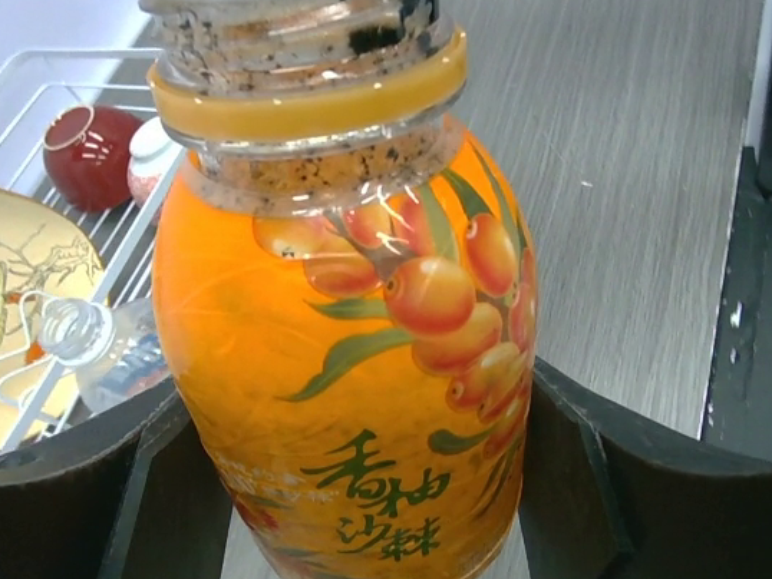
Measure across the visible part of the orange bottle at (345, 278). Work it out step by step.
True size ≈ 5.9 cm
Opposite edges: (153, 287), (536, 270)
Apparent size = √((536 - 153)² + (287 - 270)²) = 383 px
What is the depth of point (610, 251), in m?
0.385
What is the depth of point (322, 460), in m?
0.082
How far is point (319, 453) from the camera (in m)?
0.081
